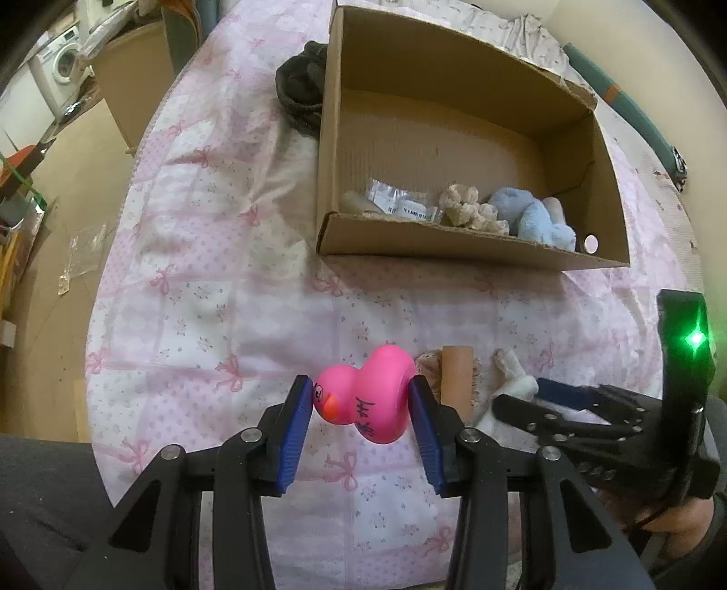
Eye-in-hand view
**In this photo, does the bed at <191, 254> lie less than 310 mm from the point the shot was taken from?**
Yes.

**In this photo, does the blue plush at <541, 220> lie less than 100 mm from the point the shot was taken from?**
No.

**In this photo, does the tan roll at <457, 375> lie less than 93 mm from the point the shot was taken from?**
No.

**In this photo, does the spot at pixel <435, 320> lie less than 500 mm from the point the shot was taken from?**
Yes.

